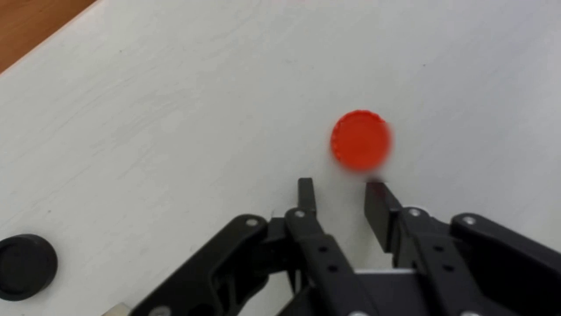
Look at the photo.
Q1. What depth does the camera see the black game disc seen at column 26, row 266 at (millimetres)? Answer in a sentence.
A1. I'd say 158 mm.

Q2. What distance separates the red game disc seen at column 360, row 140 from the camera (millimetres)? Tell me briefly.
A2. About 171 mm from the camera.

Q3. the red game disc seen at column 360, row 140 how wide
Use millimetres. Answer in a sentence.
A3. I'd say 32 mm.

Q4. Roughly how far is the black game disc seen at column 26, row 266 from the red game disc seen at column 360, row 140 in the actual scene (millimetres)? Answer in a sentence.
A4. I'd say 179 mm.

